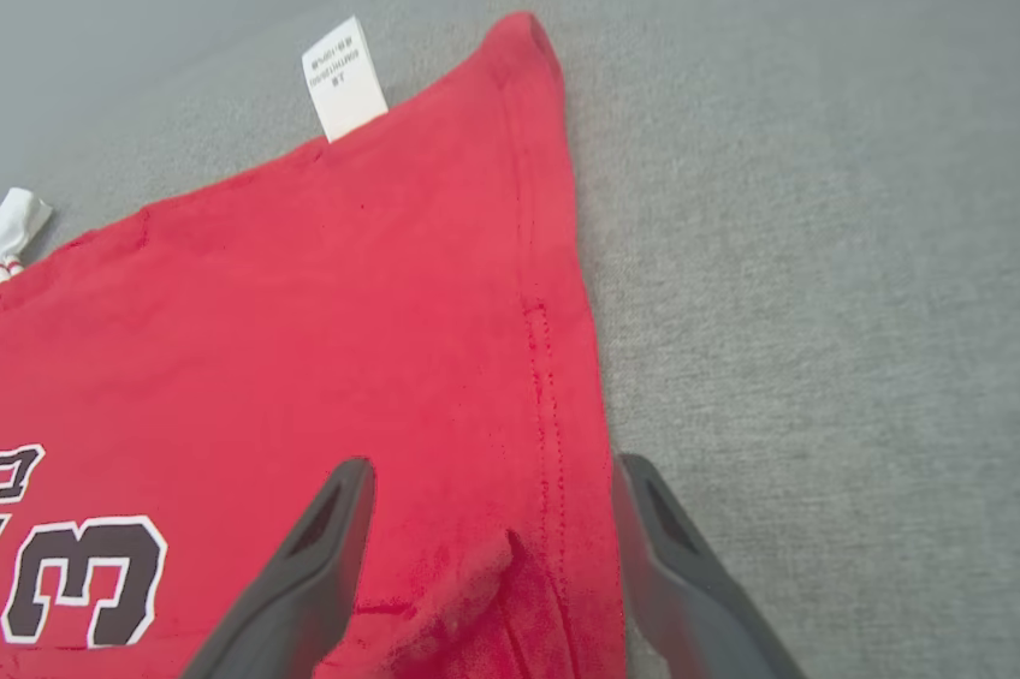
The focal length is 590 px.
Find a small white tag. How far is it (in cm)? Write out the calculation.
Pixel: (338, 64)
Opposite edges: (326, 35), (358, 127)
Apparent size = sqrt((358 - 326)**2 + (127 - 35)**2) = 97 px
True size ~ 3.3 cm
Distance = focal length * true size / apparent size = 590 * 3.3 / 97 = 20.1 cm
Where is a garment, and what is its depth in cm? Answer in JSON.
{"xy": [114, 400], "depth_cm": 21.8}
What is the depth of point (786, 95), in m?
0.153
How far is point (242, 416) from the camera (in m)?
0.187
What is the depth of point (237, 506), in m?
0.174
